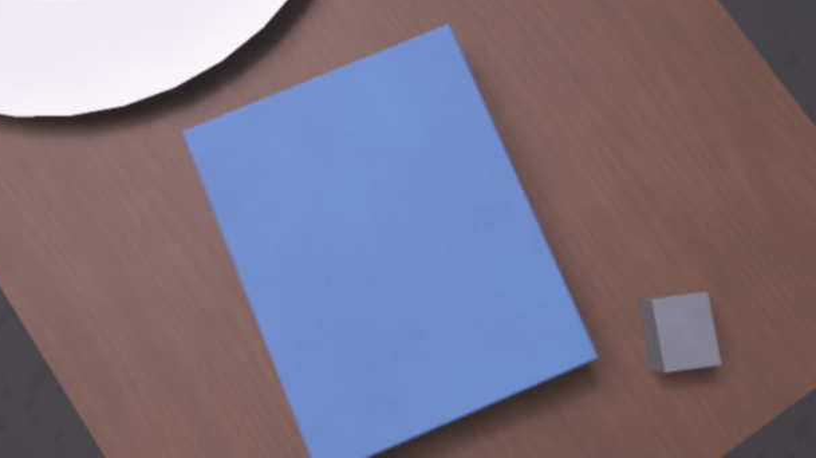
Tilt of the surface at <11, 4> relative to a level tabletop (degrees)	18
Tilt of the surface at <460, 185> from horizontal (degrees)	0
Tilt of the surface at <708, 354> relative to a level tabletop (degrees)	0
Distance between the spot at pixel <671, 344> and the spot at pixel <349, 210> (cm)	14
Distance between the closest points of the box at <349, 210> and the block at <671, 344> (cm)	3
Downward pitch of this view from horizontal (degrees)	83
